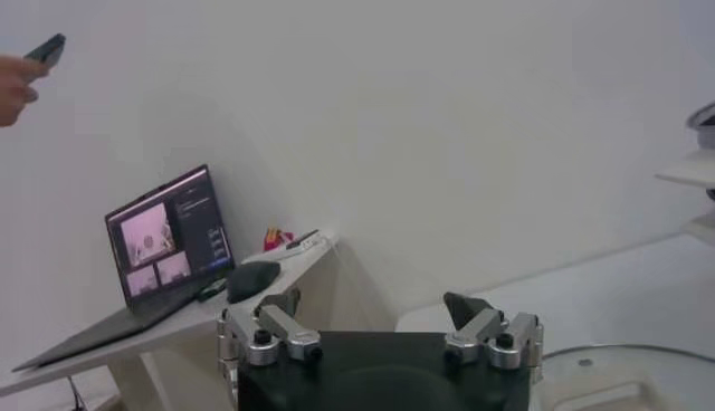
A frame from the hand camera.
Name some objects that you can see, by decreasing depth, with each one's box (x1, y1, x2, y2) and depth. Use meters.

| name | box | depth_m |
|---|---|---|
| black laptop | [12, 165, 235, 371] | 0.852 |
| white power strip | [241, 232, 325, 264] | 0.685 |
| black computer mouse | [227, 261, 280, 304] | 0.498 |

